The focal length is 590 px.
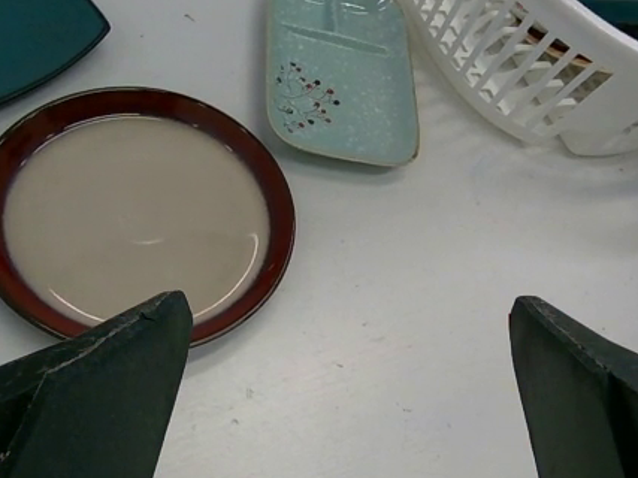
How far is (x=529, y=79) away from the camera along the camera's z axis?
20.39 inches

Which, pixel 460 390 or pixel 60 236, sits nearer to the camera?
pixel 60 236

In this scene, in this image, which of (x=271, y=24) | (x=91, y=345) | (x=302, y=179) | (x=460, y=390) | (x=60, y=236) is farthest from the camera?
(x=271, y=24)

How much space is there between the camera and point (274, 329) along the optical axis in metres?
0.41

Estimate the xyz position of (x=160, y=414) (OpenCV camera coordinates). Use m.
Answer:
(-0.035, 0.039, 0.134)

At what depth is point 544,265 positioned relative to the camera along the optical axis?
50.7 cm

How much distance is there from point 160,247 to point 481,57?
335mm

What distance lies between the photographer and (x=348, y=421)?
15.45 inches

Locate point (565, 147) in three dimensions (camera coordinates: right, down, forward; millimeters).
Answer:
(256, -95, 588)

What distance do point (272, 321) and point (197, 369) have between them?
60 mm

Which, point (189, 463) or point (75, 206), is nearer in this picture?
point (189, 463)

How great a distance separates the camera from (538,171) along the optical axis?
56.0 centimetres

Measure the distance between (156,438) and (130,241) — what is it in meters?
0.29

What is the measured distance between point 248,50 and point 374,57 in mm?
115

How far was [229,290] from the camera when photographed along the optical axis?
410 mm

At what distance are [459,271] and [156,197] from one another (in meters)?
0.24

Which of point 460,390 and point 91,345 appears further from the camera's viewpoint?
point 460,390

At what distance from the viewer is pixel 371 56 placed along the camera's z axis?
1.781 feet

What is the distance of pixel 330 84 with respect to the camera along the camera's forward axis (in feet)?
1.70

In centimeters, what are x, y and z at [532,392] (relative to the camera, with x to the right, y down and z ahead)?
(4.7, 3.4, 12.5)

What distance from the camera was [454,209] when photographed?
506 mm

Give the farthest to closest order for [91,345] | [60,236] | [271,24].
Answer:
[271,24]
[60,236]
[91,345]

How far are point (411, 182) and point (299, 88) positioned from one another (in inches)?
4.92
